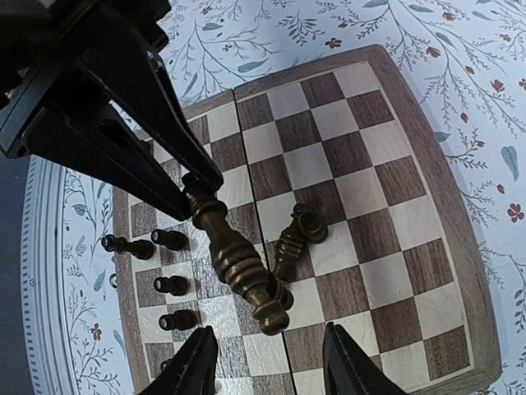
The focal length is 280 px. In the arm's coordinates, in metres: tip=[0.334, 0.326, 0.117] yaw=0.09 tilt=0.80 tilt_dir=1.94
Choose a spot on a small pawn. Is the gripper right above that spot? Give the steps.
Small pawn: at (141, 248)
Spot straight below the gripper: (303, 315)
Error right in the picture ~ -0.124 m
Error up in the picture ~ 0.047 m
Picture right, in the arm's axes = (cos(yaw), sin(yaw)) = (cos(0.09), sin(0.09)) = (0.996, 0.090)
Picture up, in the arm's axes = (-sin(yaw), cos(yaw)) = (-0.090, 0.996)
Move = error right * picture right + error up * picture up = -0.124 * (0.996, 0.090) + 0.047 * (-0.090, 0.996) = (-0.128, 0.036) m
Target = tip + move = (0.334, 0.326) + (-0.128, 0.036) = (0.206, 0.362) m
Distance to move = sqrt((-0.128)**2 + 0.036**2) = 0.133 m
Lined up (within 0.02 m)? 0.133 >= 0.02, so no
